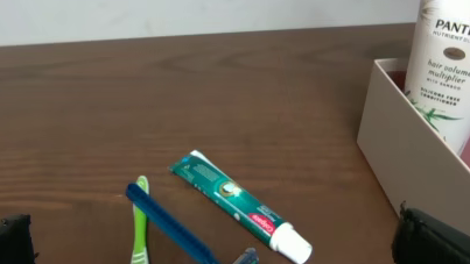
To touch the green toothbrush at pixel (139,261), the robot must shift its gripper 2 in to the left, 5 in down and 4 in forward.
Measured from the fingertips, the toothpaste tube at pixel (196,170) is 9 in away.
